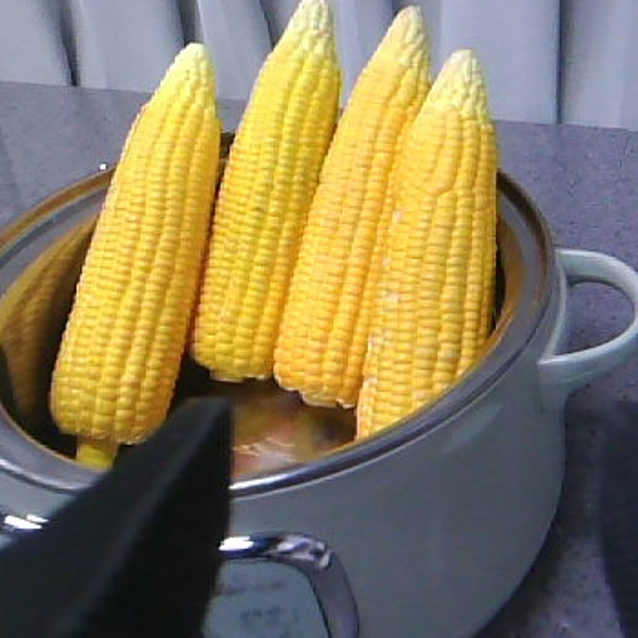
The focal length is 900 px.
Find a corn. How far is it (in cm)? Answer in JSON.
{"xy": [117, 369], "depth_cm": 37.3}
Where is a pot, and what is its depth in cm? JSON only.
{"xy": [376, 551], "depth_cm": 27.9}
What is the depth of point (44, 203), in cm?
40.7
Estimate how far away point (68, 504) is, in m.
0.09
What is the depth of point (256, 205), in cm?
40.0
